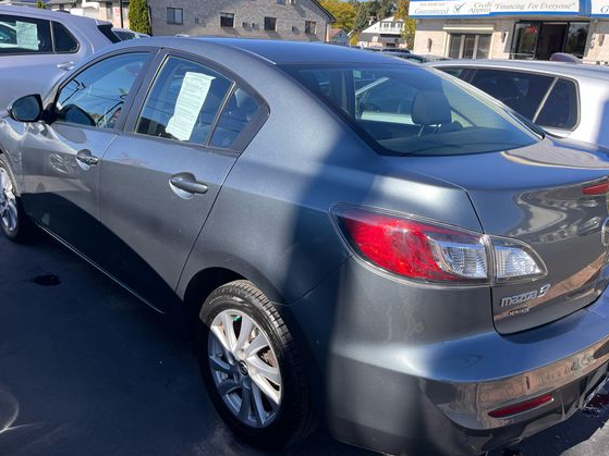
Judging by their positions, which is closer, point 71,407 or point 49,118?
point 71,407

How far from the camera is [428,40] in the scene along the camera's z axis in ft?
78.9

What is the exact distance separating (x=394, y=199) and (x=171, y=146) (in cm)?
128

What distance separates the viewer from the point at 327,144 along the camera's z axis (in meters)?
2.14

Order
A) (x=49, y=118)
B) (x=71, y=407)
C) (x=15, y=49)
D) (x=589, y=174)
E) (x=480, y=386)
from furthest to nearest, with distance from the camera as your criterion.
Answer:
(x=15, y=49) > (x=49, y=118) > (x=71, y=407) > (x=589, y=174) > (x=480, y=386)

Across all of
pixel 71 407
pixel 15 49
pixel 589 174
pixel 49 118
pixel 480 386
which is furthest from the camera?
pixel 15 49

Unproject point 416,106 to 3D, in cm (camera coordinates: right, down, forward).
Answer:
(54, -59, 274)

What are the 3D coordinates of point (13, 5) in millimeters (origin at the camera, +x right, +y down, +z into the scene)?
(-3422, -2617, 6821)

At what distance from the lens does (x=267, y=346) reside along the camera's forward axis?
2296mm

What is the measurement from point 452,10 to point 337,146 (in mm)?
22174

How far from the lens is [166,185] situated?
264cm

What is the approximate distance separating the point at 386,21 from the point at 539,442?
225 feet

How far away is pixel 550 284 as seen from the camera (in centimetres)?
200

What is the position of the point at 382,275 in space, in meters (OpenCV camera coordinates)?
(0.25, 0.15, 1.84)

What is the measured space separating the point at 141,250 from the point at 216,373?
0.75 metres

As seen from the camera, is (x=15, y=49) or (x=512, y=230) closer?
(x=512, y=230)

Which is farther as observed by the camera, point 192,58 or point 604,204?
point 192,58

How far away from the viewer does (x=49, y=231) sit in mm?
3925

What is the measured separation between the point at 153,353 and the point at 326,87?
177cm

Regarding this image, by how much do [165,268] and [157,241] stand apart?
0.44ft

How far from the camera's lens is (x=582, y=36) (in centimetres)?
1963

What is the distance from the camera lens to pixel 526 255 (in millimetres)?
1887

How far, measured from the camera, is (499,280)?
6.04 feet
